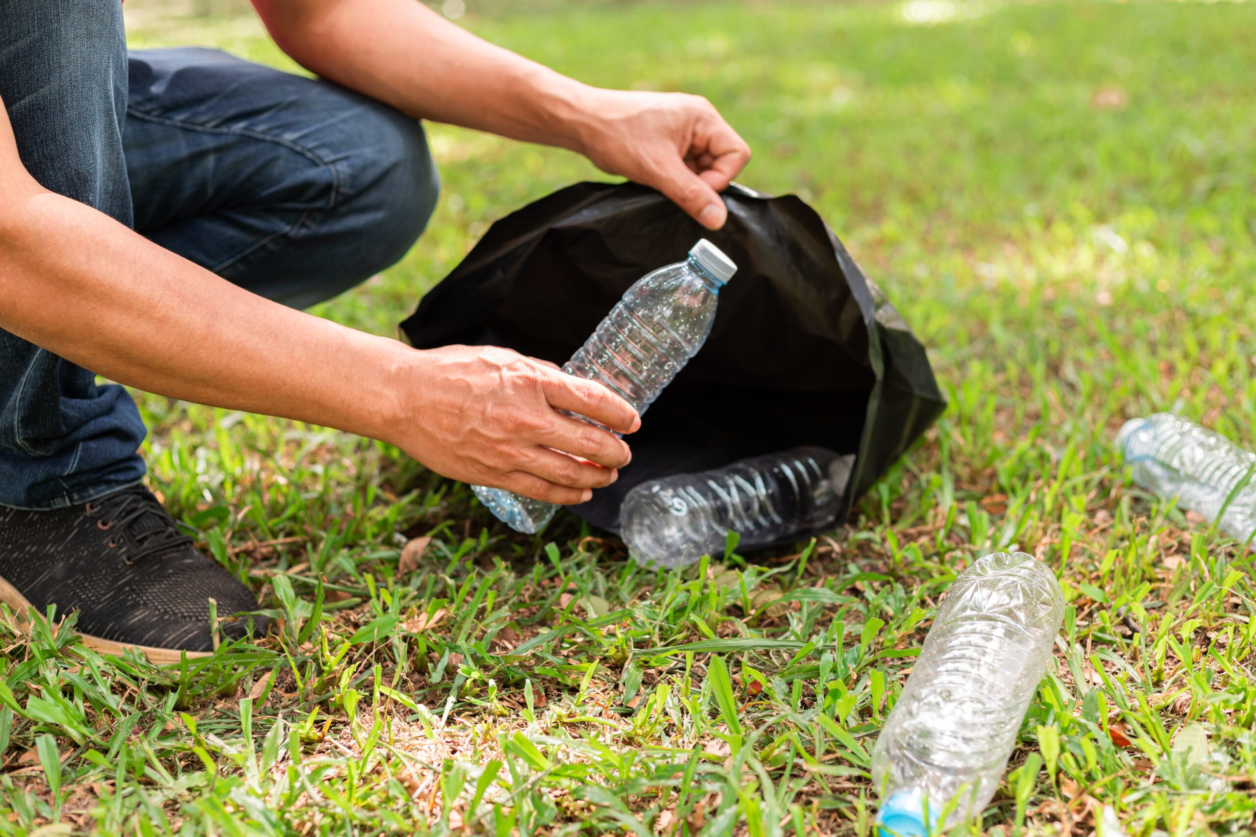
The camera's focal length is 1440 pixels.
Input: The clear plastic water bottle @ (637, 351) — real length? Report lengths in inches. Round it. Number only.
Output: 9
Input: How far into the scene is the black plastic garbage bag @ (752, 349), counting from the camera? Report lengths in inches. Round it. Number only.
Output: 40
Input: Give the depth of the clear plastic water bottle @ (637, 351) relative to the camera. Report lengths in inches. Round it. Number only.
Output: 38
